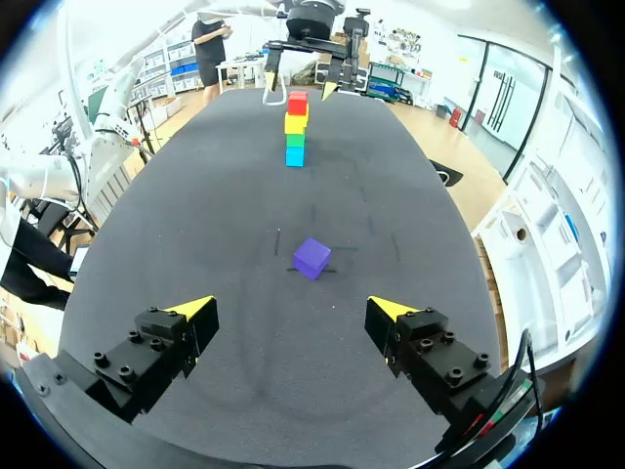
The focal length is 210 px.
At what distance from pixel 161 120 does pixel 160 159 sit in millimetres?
3128

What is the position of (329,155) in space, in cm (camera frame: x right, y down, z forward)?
(5.7, -14.3, 38.7)

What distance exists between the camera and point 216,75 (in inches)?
69.73

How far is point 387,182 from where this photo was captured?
1.131 feet

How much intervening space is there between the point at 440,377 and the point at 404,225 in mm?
276

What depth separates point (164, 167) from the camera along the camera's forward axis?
36.4 cm

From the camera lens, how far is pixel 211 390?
0.472ft

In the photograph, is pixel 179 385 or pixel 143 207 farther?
pixel 143 207

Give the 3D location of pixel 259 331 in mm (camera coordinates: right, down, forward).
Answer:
(-42, 106, 190)

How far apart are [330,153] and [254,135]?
184 millimetres

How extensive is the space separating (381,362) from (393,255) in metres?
0.137

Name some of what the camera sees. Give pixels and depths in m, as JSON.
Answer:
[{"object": "small purple cube", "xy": [311, 258], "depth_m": 0.212}]

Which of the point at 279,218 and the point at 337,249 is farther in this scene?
the point at 279,218

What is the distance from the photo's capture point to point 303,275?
0.764ft

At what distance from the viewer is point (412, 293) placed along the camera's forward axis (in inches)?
8.57

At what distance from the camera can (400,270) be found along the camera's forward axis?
23.8 centimetres

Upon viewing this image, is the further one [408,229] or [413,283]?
[408,229]

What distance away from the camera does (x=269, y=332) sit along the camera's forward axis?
0.190 meters
